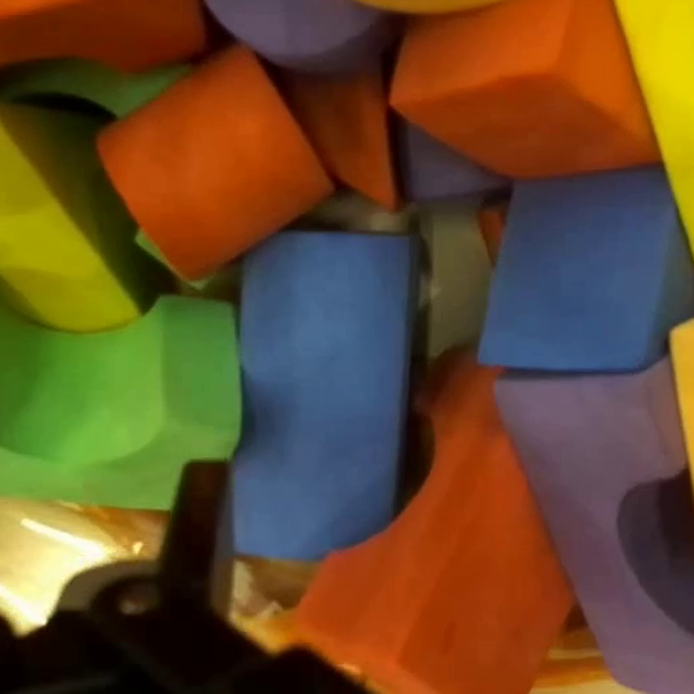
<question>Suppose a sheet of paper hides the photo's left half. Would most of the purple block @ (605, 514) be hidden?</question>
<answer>no</answer>
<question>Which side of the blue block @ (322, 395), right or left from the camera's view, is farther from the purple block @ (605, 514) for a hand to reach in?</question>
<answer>left</answer>
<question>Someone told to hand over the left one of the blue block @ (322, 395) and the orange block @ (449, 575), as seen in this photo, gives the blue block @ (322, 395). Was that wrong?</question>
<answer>no</answer>
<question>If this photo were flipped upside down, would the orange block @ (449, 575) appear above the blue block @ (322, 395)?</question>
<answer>yes</answer>
